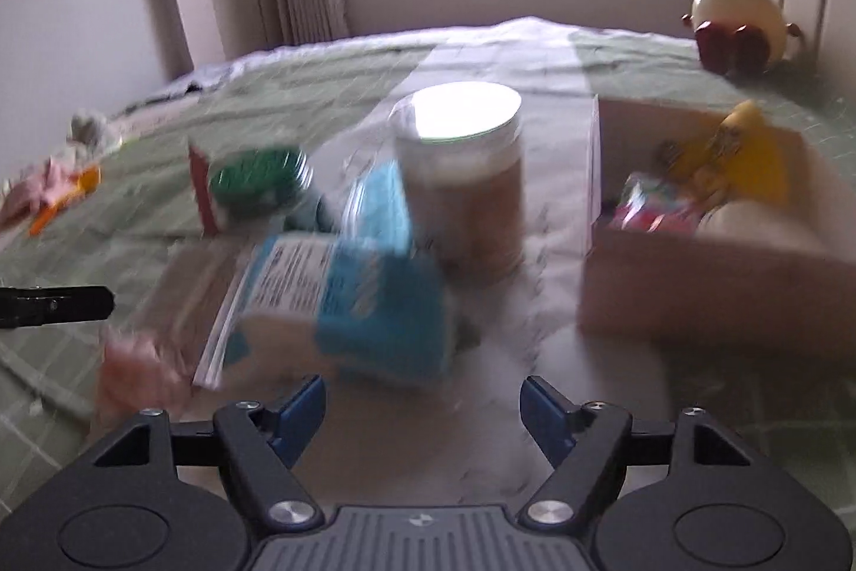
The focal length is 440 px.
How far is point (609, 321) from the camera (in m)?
0.20
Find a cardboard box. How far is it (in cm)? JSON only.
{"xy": [645, 284], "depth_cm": 18.4}
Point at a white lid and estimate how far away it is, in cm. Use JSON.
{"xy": [443, 114], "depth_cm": 22.4}
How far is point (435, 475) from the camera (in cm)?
16.4
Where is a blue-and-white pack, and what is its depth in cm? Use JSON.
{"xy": [321, 303], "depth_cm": 18.5}
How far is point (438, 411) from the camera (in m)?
0.19
